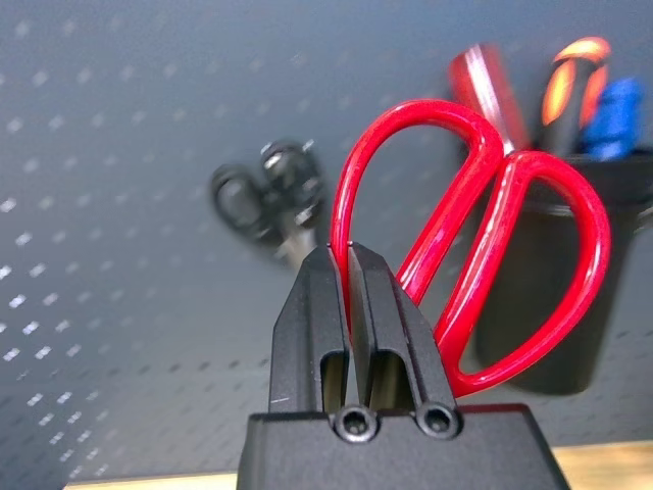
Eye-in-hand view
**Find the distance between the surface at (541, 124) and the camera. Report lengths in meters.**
0.216 m

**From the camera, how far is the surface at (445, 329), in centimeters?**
10.6 cm

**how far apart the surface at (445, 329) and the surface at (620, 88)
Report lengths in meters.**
0.171 m

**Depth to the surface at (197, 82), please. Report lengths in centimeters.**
20.2 cm

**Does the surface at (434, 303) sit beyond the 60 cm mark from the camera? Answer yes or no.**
no

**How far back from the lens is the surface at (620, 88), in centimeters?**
19.1 cm

